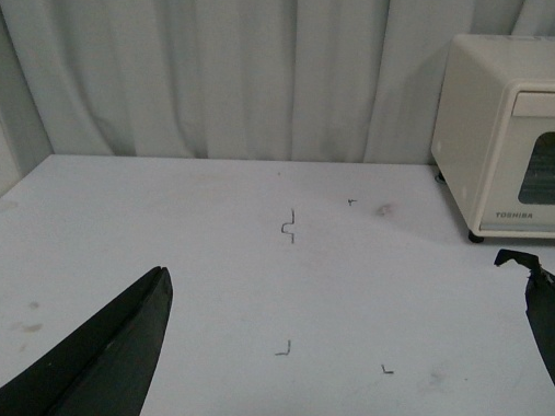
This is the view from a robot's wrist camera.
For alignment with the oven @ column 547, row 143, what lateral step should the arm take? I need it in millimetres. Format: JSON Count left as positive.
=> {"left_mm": -235}
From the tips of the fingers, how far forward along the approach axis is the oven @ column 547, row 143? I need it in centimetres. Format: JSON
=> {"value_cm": 31.0}
